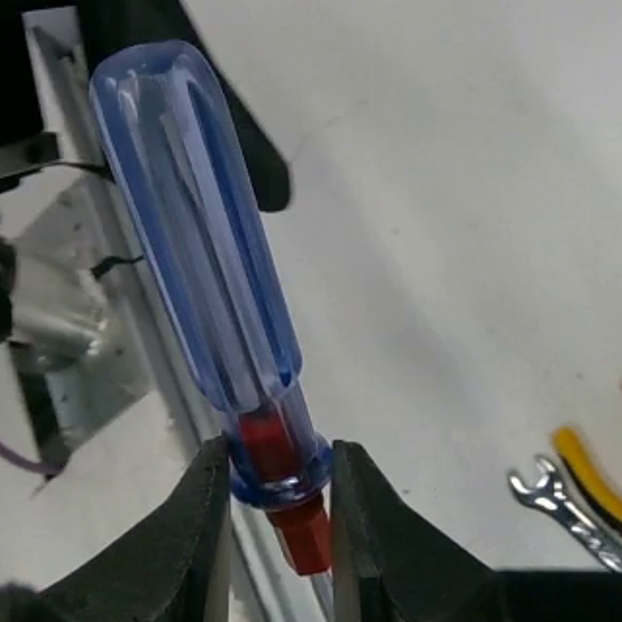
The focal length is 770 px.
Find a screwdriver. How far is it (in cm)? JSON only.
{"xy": [194, 237], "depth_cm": 11.4}
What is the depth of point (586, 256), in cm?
37.3
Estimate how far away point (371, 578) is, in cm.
8.0
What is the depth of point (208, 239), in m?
0.114
